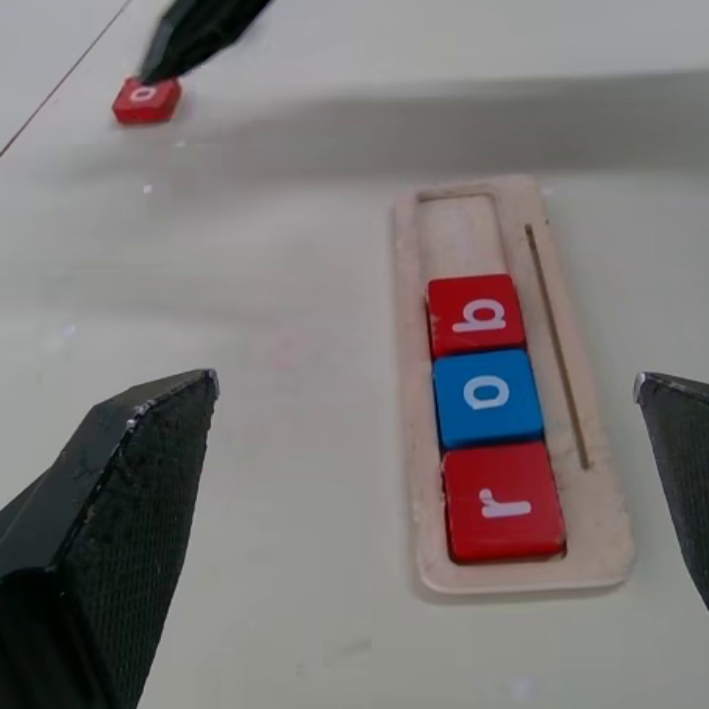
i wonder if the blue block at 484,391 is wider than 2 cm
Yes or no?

Yes

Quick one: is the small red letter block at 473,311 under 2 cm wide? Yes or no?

No

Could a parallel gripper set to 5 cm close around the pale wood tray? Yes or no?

No

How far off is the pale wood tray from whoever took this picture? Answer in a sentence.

Along the camera's viewing axis, the pale wood tray is 24.1 cm out.

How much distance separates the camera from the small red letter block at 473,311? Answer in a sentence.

The small red letter block at 473,311 lies at roughly 20.8 cm from the camera.

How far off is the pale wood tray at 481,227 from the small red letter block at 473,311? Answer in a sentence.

The distance of the small red letter block at 473,311 from the pale wood tray at 481,227 is about 4.9 cm.

